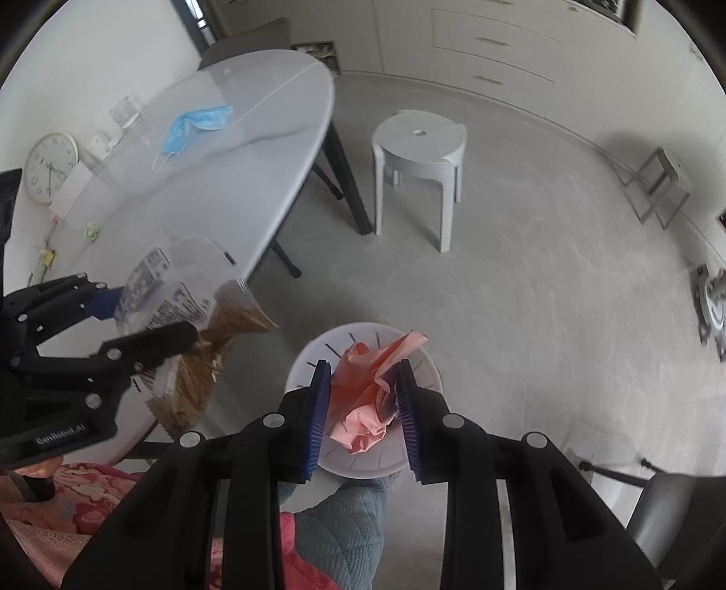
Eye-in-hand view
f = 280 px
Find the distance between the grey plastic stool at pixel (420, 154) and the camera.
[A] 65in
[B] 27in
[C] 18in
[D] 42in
[B]
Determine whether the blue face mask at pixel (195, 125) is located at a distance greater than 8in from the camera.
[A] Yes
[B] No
[A]
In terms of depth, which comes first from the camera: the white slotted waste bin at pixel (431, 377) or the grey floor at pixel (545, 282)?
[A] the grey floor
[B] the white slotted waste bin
[B]
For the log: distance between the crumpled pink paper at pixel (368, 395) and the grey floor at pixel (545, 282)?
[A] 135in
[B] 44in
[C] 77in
[B]
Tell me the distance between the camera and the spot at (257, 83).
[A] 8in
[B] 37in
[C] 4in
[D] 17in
[D]
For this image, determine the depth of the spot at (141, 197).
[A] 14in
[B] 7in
[A]
